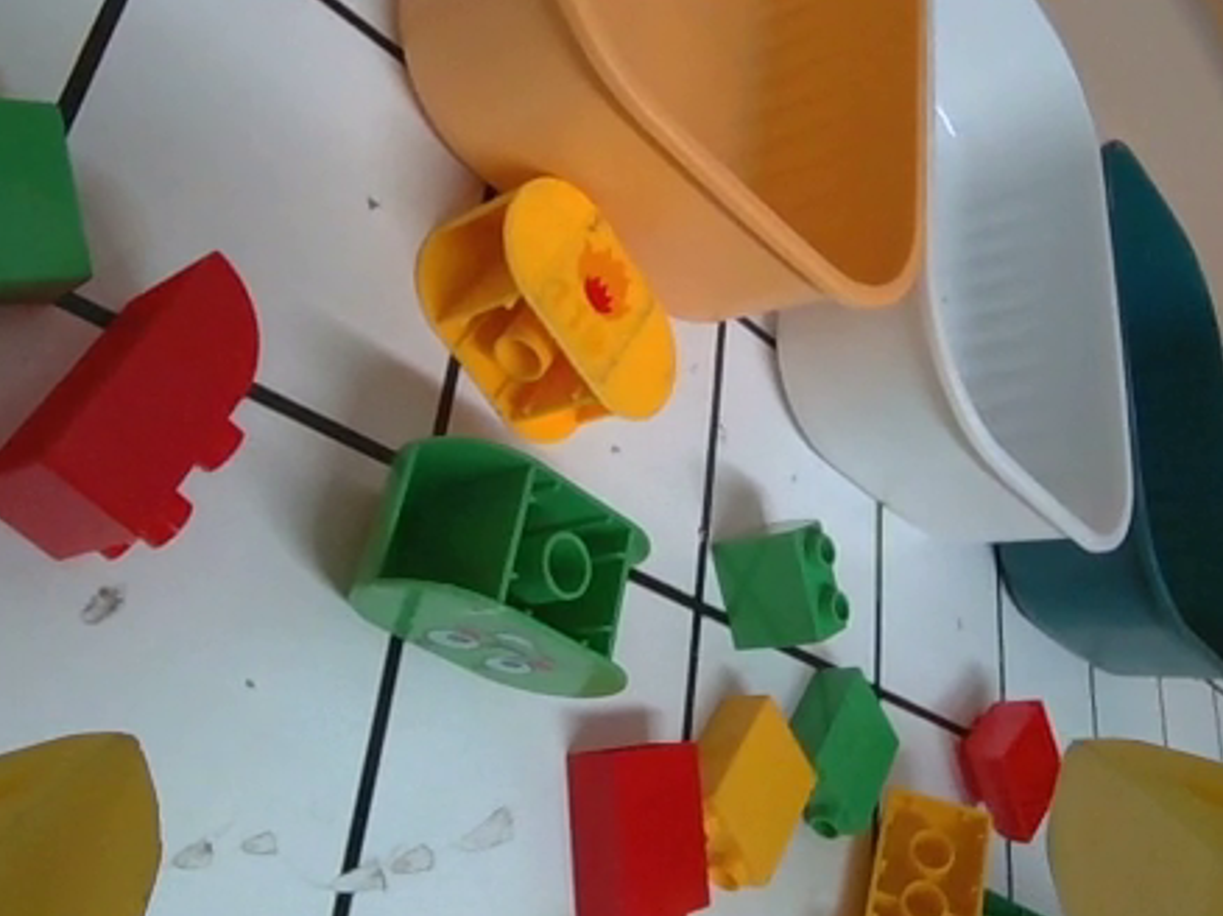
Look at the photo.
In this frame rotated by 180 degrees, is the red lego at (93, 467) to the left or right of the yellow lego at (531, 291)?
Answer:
Right
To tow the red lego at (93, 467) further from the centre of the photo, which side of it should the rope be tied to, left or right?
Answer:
Left
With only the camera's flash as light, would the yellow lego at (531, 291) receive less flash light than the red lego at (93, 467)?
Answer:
Yes
